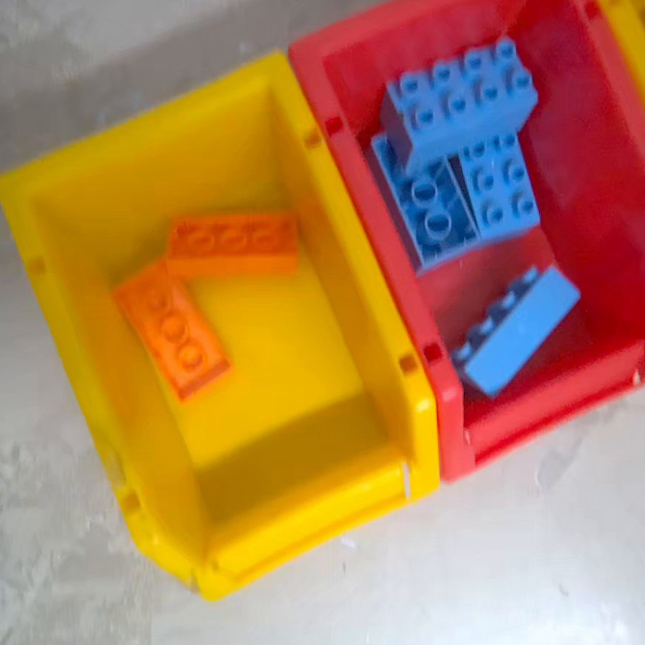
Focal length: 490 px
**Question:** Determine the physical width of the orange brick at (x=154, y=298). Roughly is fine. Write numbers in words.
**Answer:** Three centimetres

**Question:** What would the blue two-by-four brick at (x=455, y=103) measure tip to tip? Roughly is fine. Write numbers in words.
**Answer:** Seven centimetres

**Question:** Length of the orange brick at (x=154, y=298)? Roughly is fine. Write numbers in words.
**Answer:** Six centimetres

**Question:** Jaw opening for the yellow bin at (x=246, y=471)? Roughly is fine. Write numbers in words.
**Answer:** Twelve centimetres

